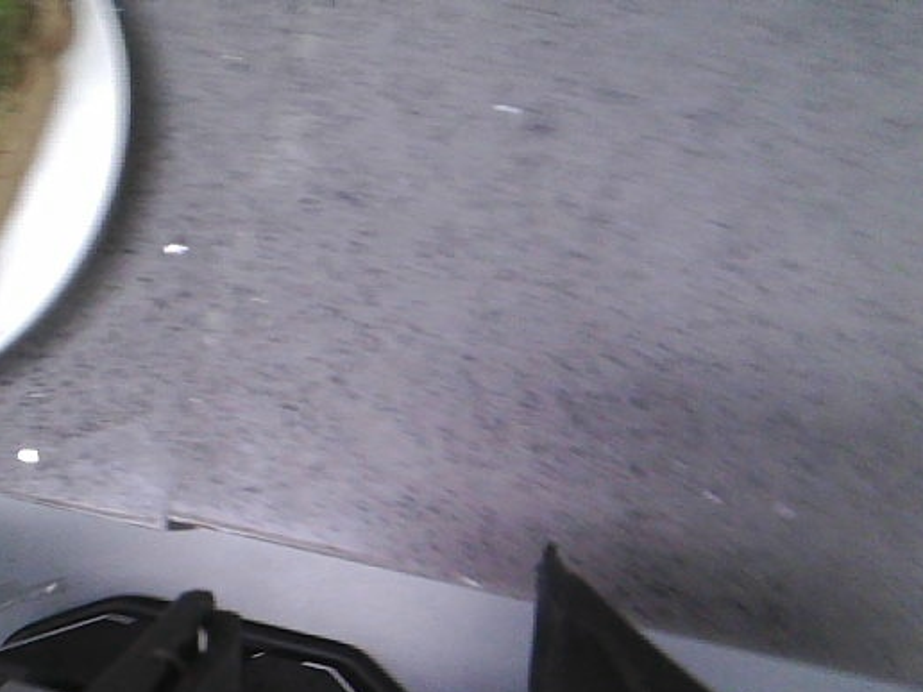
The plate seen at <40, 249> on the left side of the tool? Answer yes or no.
Yes.
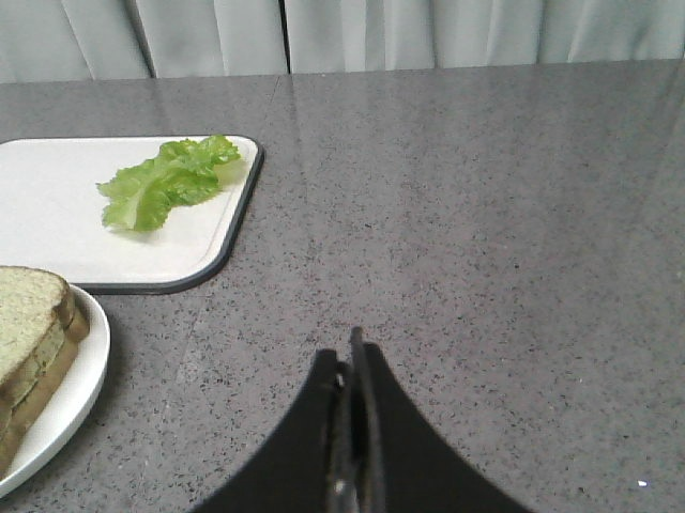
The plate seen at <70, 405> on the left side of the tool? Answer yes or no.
Yes.
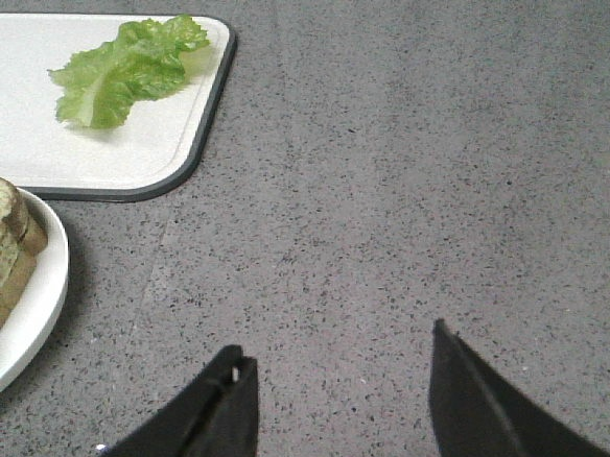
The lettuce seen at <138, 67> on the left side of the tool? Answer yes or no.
Yes.
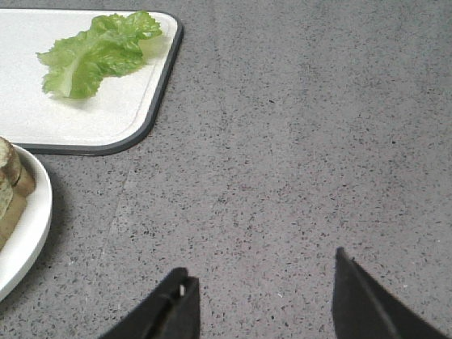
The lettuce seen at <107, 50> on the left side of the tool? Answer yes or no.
Yes.
